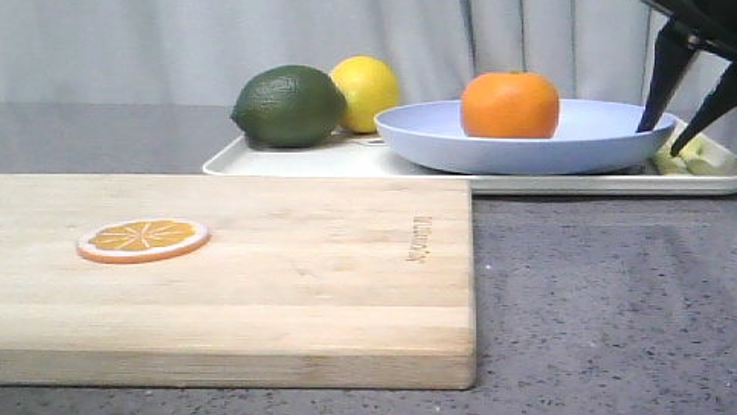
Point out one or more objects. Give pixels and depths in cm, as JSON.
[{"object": "orange mandarin fruit", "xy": [493, 104], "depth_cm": 53.2}, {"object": "yellow lemon", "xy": [370, 87], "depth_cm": 64.3}, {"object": "green lime", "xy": [284, 106], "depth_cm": 58.6}, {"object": "grey curtain", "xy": [43, 28], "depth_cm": 80.3}]
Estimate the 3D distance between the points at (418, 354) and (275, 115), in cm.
38.4
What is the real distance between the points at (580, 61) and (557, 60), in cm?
2.9
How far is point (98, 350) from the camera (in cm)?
26.6
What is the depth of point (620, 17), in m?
0.787
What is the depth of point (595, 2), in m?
0.789
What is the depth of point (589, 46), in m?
0.805
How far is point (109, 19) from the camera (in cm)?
80.0
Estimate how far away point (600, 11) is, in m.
0.790
